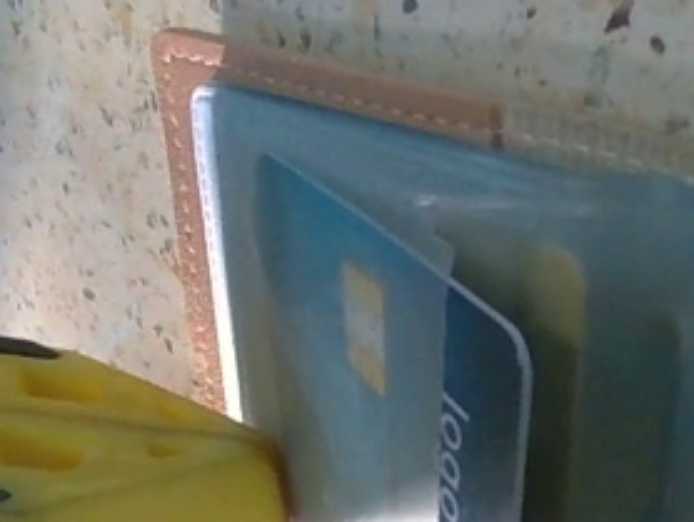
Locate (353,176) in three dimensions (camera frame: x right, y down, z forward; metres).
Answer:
(0.001, -0.009, 0.110)

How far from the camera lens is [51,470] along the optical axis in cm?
11.5

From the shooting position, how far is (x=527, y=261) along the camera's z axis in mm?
89

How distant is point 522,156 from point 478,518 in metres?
0.035

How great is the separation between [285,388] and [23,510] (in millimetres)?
44

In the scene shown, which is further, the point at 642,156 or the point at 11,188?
the point at 11,188

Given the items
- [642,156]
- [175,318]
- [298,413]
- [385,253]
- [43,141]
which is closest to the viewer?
[642,156]

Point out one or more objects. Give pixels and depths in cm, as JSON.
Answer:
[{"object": "blue credit card", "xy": [478, 470], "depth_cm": 9.0}]

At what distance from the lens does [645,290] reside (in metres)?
0.080

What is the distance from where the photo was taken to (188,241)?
150 mm

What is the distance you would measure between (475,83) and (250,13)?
3.8 centimetres

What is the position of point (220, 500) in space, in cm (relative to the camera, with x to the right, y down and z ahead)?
(-1.5, 2.8, 11.6)

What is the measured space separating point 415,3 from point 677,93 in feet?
0.105

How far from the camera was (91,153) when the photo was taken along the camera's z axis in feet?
0.565

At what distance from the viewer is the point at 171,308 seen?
165 mm

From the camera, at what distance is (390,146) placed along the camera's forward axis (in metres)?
0.105

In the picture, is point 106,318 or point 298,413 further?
point 106,318

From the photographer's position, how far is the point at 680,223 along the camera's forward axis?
0.078 meters
